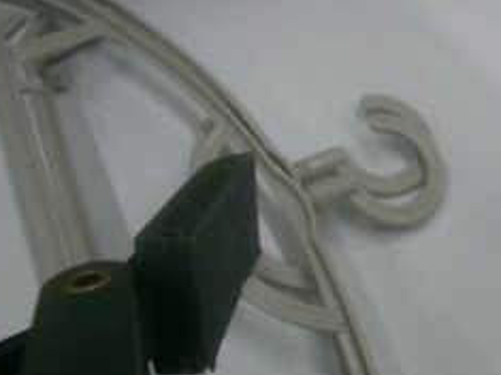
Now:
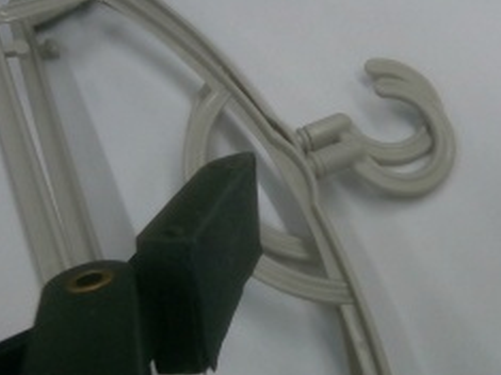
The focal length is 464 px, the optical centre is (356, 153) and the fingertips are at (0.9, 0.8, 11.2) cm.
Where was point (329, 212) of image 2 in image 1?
[326, 242]
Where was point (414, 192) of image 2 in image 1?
[408, 223]
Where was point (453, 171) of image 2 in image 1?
[445, 202]
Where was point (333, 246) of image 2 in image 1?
[330, 275]
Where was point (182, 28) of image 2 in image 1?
[187, 64]
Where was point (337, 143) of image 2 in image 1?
[334, 176]
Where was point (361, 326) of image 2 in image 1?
[357, 353]
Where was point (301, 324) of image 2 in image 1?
[299, 353]
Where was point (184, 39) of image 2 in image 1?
[189, 75]
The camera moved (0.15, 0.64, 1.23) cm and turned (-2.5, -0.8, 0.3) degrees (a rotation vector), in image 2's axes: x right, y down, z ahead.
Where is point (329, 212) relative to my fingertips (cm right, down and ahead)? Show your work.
Match in image 1: (326, 242)
Lens distortion: small
With the camera's turn undone = (326, 242) rotated by (2.5, 0.8, -0.3) degrees = (333, 221)
Disparity in y = 221 - 212 = 9 px, too small to triangulate
Depth by eye ~ 21.9 cm
Right of the camera = (x - centre x) * depth / focal length = (329 - 356) * 21.9 / 464 = -1.3 cm
Down from the camera = (y - centre y) * depth / focal length = (212 - 153) * 21.9 / 464 = 2.8 cm
From the fingertips = (right, down, depth) - fingertips = (-1.3, 2.8, 21.9) - (0.9, 0.8, 11.2) = (-2.2, 2.0, 10.7) cm
Would closing now pinch that exact spot? no
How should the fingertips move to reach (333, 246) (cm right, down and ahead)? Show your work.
Match in image 1: (330, 275)
Lens distortion: small
With the camera's turn undone = (330, 275) rotated by (2.5, 0.8, -0.3) degrees = (337, 254)
Disparity in y = 254 - 246 = 8 px, too small to triangulate
Depth by eye ~ 20.3 cm
Right of the camera = (x - centre x) * depth / focal length = (333 - 356) * 20.3 / 464 = -1.0 cm
Down from the camera = (y - centre y) * depth / focal length = (246 - 153) * 20.3 / 464 = 4.1 cm
From the fingertips = (right, down, depth) - fingertips = (-1.0, 4.1, 20.3) - (0.9, 0.8, 11.2) = (-1.9, 3.3, 9.1) cm
Would closing now pinch that exact spot? no
